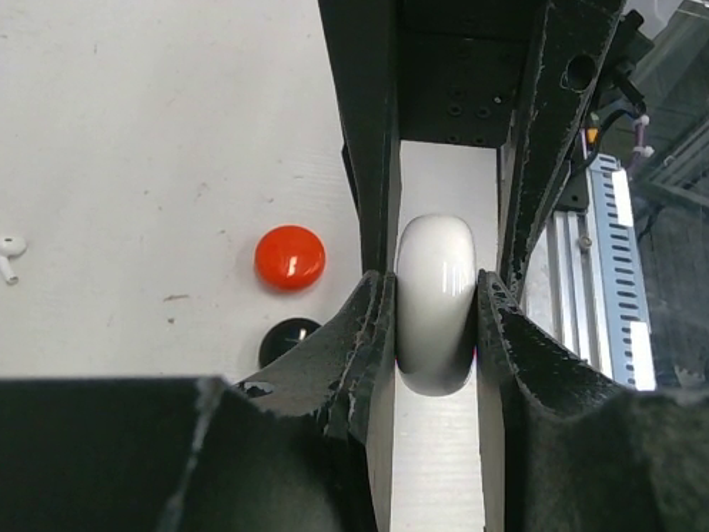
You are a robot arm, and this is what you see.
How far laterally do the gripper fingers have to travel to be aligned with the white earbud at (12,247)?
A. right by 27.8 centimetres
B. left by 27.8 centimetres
B
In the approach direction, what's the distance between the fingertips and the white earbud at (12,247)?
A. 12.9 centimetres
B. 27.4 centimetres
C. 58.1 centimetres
A
